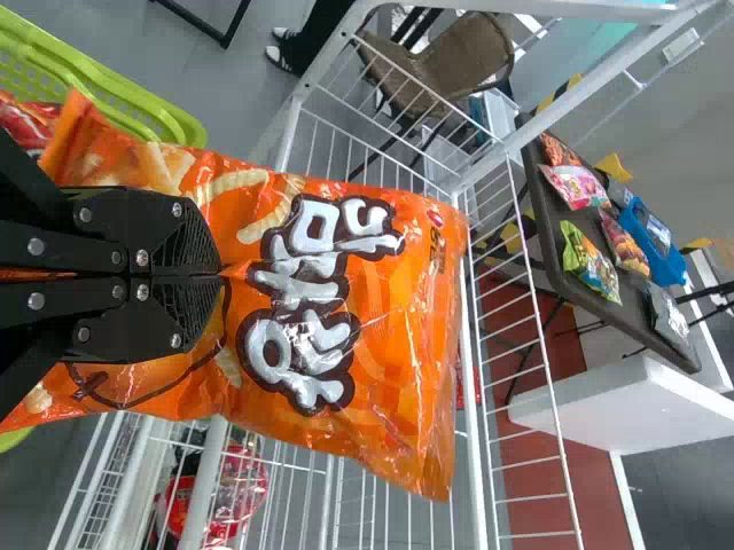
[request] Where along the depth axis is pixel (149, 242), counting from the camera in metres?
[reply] Roughly 0.132 m
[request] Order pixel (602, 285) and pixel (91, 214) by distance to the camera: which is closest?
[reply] Pixel (91, 214)
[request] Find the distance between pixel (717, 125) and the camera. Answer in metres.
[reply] Roughly 1.657 m
